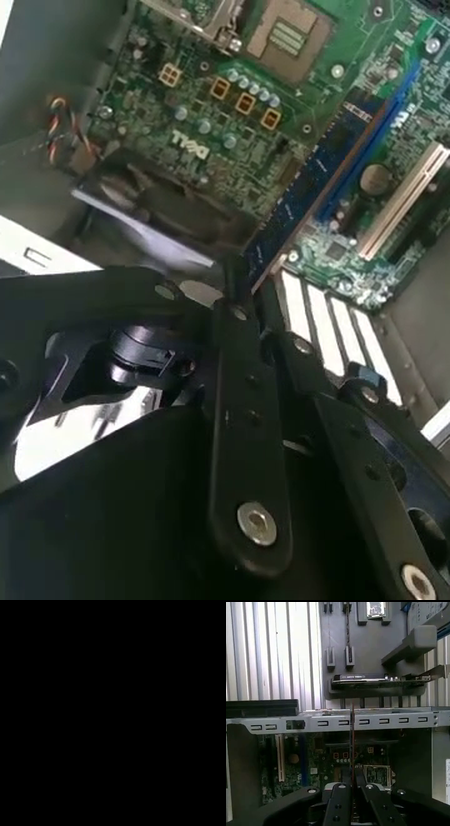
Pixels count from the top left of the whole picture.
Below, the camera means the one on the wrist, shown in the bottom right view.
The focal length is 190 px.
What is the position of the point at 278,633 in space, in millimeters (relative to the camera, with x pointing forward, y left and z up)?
(346, 111, 151)

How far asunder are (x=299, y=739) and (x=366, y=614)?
26.6 cm

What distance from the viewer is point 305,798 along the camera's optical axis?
9.9 cm

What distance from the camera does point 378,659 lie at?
35.6 cm

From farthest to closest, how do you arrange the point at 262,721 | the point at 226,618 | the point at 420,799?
the point at 226,618 > the point at 262,721 > the point at 420,799

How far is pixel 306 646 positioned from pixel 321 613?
0.067 meters

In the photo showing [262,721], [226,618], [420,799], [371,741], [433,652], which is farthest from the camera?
[433,652]

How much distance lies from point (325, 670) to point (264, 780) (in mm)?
238

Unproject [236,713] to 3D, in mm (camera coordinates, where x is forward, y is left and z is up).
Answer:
(200, 110, 1)

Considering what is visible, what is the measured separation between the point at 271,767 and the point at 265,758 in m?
0.021

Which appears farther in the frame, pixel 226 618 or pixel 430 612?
pixel 226 618

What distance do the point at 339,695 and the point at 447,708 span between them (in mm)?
195

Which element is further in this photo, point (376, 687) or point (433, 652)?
point (433, 652)

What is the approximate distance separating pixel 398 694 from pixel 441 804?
297 mm

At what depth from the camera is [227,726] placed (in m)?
0.194

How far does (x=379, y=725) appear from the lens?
0.653 ft

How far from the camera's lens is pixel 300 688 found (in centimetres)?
35.3

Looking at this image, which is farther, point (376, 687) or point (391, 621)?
point (391, 621)

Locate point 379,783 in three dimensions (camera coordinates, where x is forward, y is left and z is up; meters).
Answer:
(0.364, -0.082, -0.138)

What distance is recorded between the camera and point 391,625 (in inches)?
13.96

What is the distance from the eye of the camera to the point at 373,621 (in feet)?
1.155

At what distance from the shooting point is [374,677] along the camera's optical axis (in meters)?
0.288

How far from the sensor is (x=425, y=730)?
234 millimetres
